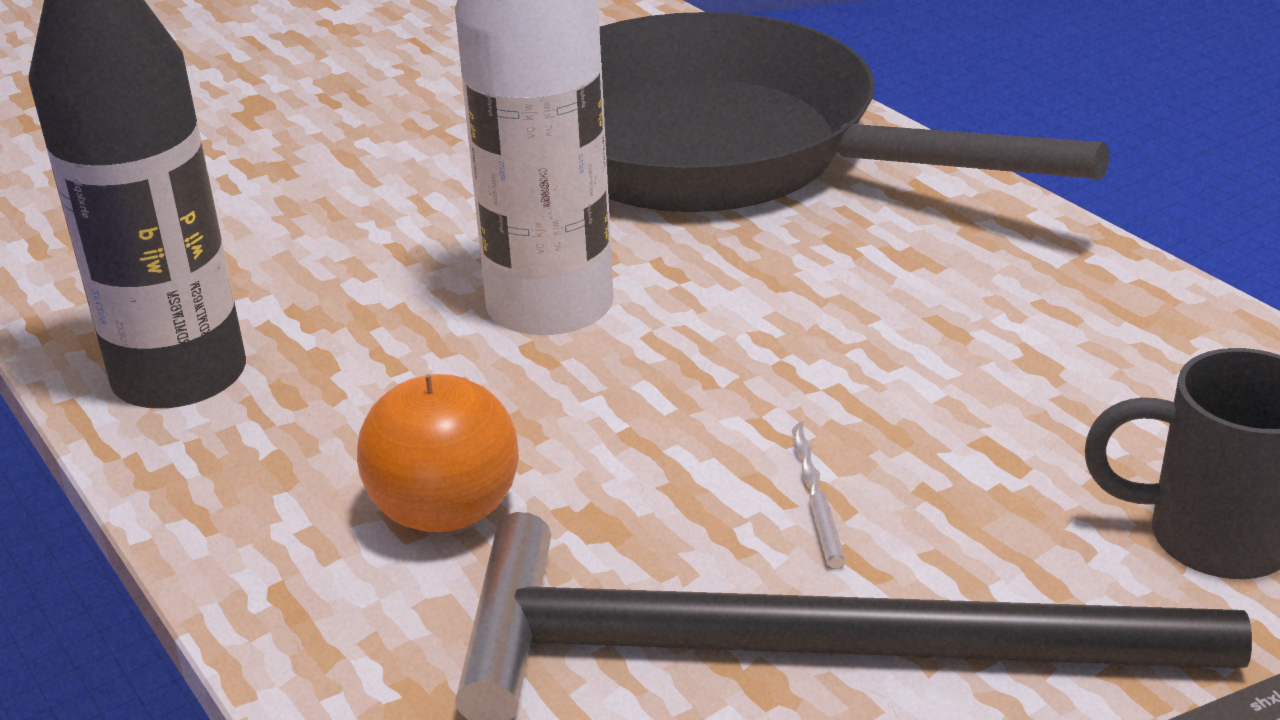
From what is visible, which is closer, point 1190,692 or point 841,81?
point 1190,692

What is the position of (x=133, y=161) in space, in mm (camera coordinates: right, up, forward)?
(-252, 99, 824)

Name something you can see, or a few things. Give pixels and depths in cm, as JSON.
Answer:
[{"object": "mug", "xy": [1209, 463], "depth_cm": 74.0}, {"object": "hammer", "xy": [806, 625], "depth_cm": 72.2}]

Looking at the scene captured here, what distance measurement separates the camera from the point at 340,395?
91.2cm

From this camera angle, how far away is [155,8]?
137.5 centimetres

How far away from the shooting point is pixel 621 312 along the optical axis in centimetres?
97.1

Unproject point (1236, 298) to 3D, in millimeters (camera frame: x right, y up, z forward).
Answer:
(346, 36, 960)

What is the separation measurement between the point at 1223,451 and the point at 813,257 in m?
0.336

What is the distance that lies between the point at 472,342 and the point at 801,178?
0.844 ft

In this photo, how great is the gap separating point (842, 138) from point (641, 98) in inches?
7.63

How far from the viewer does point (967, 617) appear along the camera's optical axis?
718 mm

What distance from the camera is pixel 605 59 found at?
119.9 cm

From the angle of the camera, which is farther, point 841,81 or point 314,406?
point 841,81

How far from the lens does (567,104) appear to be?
0.877 metres

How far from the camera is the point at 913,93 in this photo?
3.309 m

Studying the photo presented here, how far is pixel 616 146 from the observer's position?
3.722ft

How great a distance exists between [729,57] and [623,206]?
0.655ft
